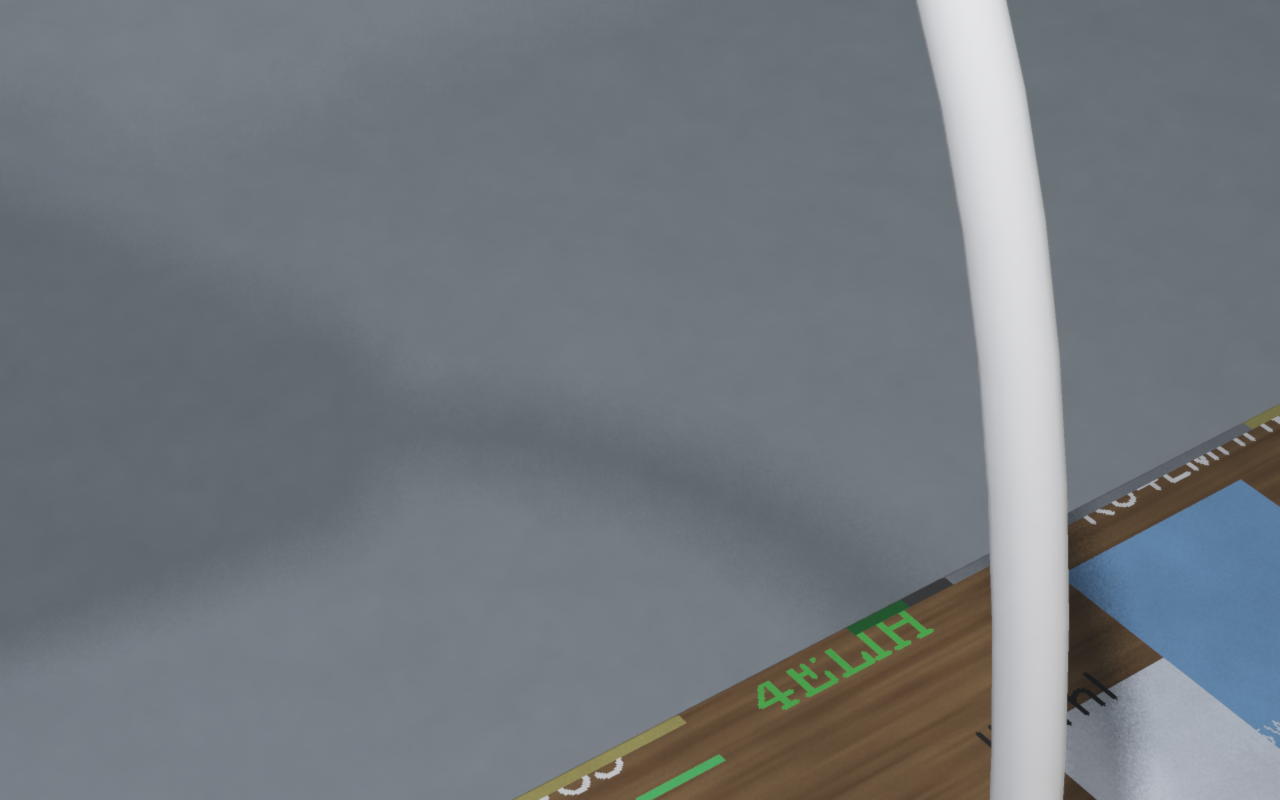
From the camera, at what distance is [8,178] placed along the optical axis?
6.315ft

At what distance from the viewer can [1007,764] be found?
1.428ft

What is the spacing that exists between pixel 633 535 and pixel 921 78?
601 millimetres

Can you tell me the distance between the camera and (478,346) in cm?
176.6

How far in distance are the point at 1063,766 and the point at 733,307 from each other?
4.501ft

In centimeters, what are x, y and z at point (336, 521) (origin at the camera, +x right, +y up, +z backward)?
(-19.1, -7.6, -162.0)

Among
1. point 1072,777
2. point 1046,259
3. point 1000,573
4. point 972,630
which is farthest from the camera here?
point 972,630

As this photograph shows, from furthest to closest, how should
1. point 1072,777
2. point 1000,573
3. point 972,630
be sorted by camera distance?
point 972,630
point 1072,777
point 1000,573

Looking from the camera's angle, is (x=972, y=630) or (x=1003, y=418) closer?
(x=1003, y=418)

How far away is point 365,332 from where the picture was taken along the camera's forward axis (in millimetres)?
1778

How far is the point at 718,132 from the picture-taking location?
6.516ft

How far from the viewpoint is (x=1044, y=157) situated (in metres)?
1.963

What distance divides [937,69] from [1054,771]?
0.133 meters

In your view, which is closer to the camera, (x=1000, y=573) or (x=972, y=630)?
(x=1000, y=573)

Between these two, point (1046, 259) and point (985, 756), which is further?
point (985, 756)

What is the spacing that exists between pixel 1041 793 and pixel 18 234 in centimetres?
153.2

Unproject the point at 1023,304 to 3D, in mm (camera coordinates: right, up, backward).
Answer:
(57, 14, -382)

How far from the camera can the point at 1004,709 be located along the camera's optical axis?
1.407 feet

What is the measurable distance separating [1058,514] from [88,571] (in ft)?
4.088

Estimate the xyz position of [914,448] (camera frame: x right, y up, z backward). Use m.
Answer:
(0.179, -0.032, -1.684)

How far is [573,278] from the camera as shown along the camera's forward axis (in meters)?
1.831

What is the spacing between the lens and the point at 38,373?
173.7 centimetres
